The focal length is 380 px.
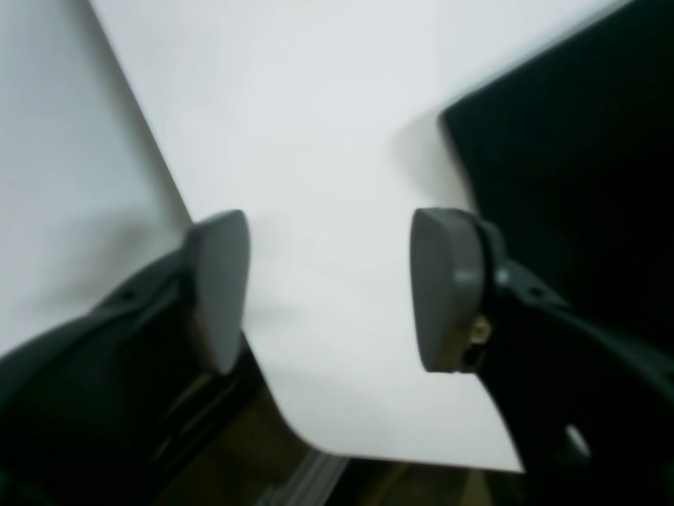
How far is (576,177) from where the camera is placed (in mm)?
172

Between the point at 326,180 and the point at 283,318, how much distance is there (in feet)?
0.41

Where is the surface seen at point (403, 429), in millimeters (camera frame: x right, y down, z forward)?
(52, 137, 294)

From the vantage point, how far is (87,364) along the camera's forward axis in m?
0.06

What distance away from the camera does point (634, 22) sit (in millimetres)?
141

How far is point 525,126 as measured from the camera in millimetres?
174

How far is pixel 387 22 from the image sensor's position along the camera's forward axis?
190 mm

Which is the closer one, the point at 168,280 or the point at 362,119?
the point at 168,280

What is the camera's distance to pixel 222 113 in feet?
0.86

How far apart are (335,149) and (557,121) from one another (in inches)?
4.71

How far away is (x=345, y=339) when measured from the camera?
29.1 cm

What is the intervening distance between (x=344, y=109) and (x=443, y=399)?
203 mm

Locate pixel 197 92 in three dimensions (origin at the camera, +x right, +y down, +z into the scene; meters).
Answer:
(-0.096, -0.111, 0.265)

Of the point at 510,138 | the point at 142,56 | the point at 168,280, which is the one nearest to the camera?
the point at 168,280

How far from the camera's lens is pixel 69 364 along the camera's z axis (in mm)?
61

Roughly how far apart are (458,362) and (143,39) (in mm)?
301

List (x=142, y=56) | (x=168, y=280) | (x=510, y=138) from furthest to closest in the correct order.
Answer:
1. (x=142, y=56)
2. (x=510, y=138)
3. (x=168, y=280)

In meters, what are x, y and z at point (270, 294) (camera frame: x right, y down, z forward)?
(-0.054, 0.033, 0.310)

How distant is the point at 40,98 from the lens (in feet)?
0.96

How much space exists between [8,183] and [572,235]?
37.3cm

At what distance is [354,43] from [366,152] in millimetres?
57

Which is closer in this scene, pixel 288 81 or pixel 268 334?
pixel 288 81

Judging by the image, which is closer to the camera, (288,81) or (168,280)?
(168,280)
